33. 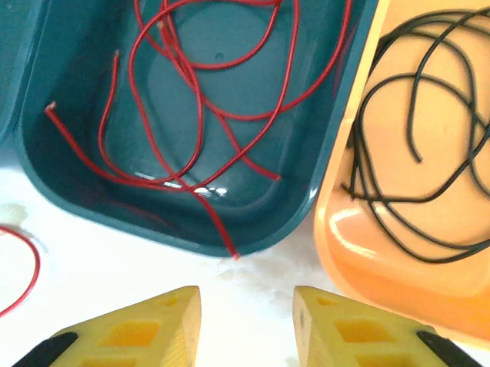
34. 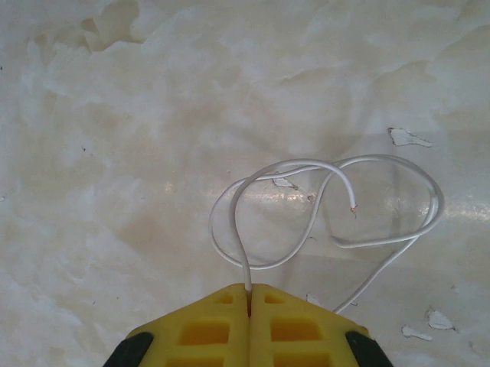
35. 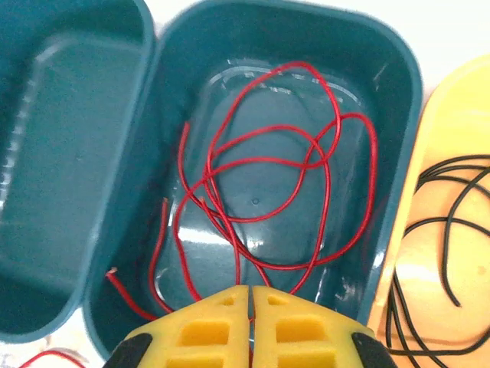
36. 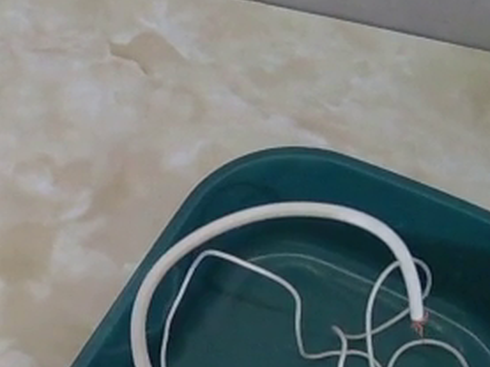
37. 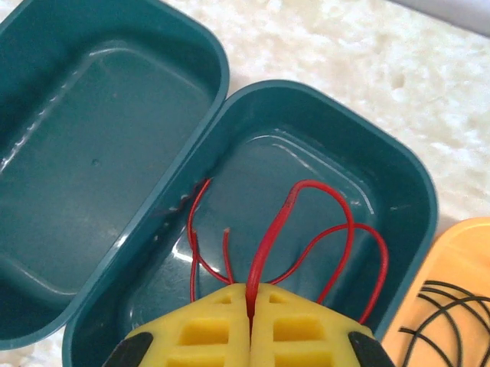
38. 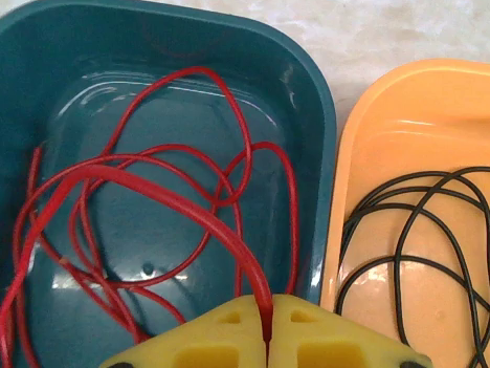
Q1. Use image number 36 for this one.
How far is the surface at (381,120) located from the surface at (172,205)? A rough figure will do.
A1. approx 12 cm

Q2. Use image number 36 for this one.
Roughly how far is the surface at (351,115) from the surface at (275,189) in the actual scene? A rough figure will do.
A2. That's roughly 10 cm.

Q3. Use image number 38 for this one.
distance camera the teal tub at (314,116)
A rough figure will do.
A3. The teal tub at (314,116) sits about 19 cm away.

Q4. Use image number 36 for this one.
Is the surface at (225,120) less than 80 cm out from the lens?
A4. Yes

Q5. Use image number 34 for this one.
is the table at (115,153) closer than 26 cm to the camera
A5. Yes

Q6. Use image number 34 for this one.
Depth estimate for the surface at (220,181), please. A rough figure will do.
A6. It's about 14 cm away.

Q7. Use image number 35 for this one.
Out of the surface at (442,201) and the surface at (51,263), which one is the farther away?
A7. It would be the surface at (51,263).

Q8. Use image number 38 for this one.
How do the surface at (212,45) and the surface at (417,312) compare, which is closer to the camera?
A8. The surface at (212,45) is closer.

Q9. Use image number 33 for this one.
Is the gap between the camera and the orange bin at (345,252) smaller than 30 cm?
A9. Yes

